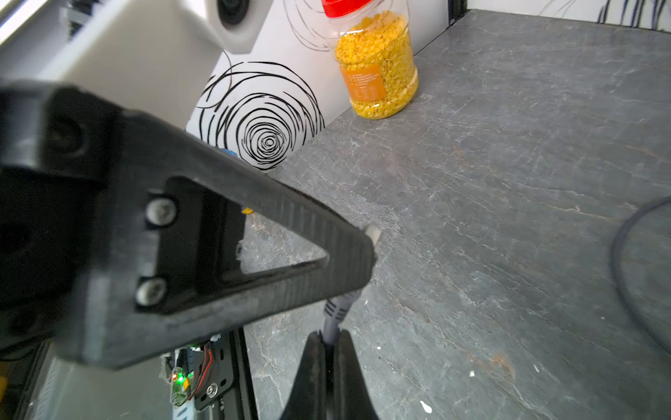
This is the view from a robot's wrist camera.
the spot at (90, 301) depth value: 61 mm.
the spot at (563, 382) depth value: 200 mm.
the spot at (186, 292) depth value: 77 mm.
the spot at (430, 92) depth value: 447 mm.
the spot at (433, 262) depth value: 293 mm.
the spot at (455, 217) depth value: 309 mm.
